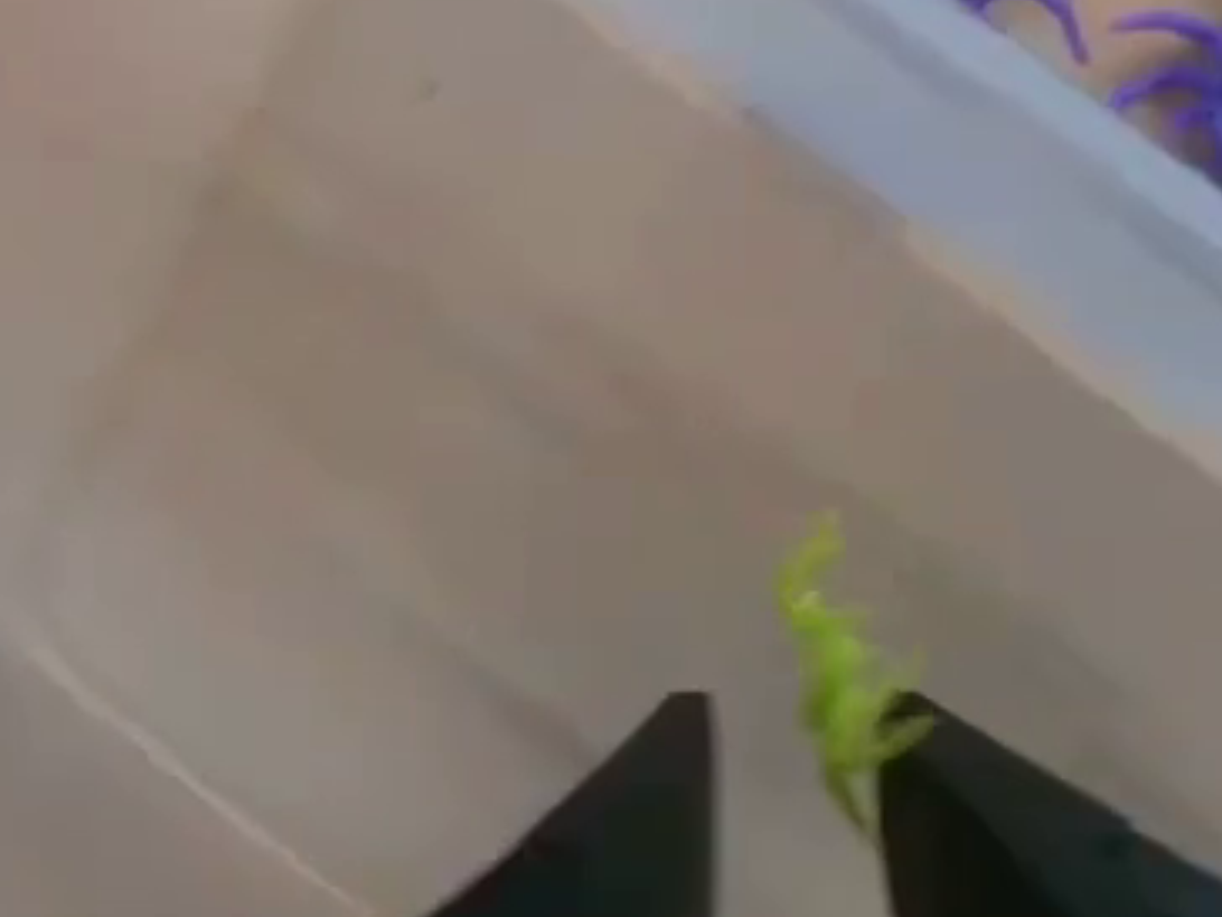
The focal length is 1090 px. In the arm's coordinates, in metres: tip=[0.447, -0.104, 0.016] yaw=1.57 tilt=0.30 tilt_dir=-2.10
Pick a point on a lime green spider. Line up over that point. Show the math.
Lime green spider: pixel (837, 693)
Spot straight below the gripper: (828, 699)
Error right in the image ≈ 0.001 m
Error up in the image ≈ 0.002 m
Image right, in the arm's axes = (cos(yaw), sin(yaw)) = (cos(1.57), sin(1.57)) = (0.001, 1.000)
Image up, in the arm's axes = (-sin(yaw), cos(yaw)) = (-1.000, 0.001)
Move = error right * image right + error up * image up = 0.001 * (0.001, 1.000) + 0.002 * (-1.000, 0.001) = (-0.002, 0.001) m
Goal = tip + move = (0.447, -0.104) + (-0.002, 0.001) = (0.445, -0.103) m
Length of the move = sqrt((-0.002)^2 + 0.001^2) = 0.002 m
Lined up to begin with (within 0.02 m)? 0.002 < 0.02, so yes
